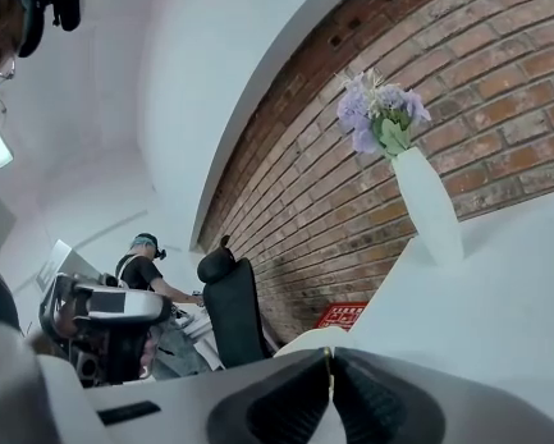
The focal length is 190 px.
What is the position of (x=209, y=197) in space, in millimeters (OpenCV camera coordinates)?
(-465, -170, 1367)

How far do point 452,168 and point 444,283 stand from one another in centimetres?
31.5

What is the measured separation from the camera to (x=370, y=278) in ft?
2.189

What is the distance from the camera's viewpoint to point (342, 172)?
24.17 inches

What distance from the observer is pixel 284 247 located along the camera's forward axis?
1.044m

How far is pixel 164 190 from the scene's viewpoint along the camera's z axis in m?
2.099

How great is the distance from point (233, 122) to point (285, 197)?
15.04 inches

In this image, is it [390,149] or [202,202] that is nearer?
[390,149]

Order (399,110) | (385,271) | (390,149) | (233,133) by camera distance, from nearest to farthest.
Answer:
(399,110), (390,149), (385,271), (233,133)

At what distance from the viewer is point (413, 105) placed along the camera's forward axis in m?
0.217

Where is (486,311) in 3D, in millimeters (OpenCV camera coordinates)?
(240, 99, 124)

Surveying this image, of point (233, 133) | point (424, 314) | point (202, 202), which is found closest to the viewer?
point (424, 314)

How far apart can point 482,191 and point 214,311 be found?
123.6 centimetres

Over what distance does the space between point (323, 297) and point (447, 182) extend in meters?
0.806

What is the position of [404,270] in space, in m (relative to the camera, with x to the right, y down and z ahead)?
(0.270, 0.100, 0.342)

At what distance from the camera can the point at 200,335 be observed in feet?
5.160

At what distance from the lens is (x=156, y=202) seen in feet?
8.076

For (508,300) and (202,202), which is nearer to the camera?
(508,300)

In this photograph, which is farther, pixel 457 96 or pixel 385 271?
pixel 385 271

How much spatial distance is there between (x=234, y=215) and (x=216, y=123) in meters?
0.654

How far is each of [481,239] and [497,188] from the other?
0.167 m

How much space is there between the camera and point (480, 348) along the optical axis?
95 millimetres

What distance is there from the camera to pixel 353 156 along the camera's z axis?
56.4 centimetres
